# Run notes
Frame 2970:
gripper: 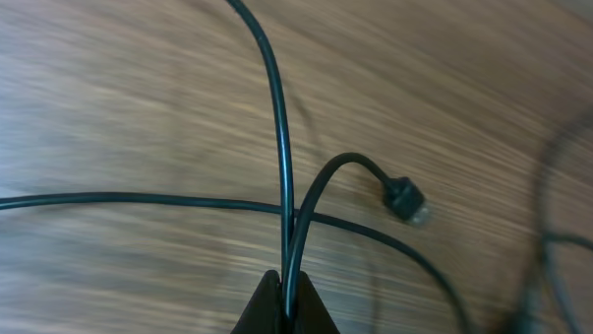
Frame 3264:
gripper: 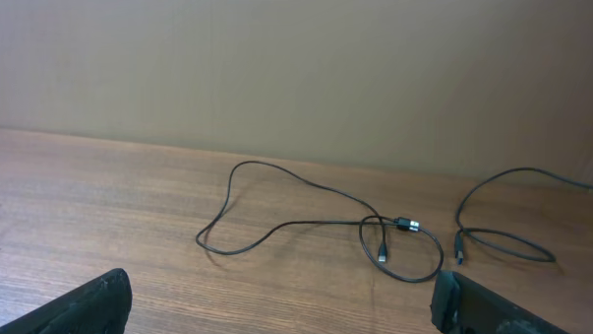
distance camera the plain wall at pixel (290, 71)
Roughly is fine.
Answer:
59 cm
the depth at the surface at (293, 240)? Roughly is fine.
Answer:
41 cm
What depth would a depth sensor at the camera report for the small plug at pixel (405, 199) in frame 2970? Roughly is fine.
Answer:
16 cm
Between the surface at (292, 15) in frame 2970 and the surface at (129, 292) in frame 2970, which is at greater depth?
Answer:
The surface at (292, 15) in frame 2970
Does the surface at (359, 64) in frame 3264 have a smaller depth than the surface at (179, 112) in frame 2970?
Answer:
No
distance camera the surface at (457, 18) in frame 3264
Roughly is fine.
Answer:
53 cm
